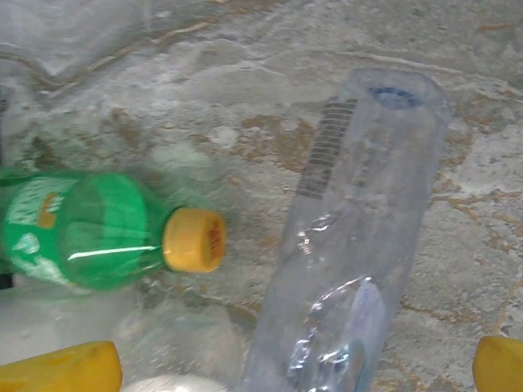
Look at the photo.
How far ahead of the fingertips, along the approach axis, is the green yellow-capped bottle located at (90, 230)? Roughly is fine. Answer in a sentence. The forward distance from the fingertips along the gripper's pointing direction to the green yellow-capped bottle located at (90, 230) is 7 centimeters.
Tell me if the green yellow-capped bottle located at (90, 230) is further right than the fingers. nope
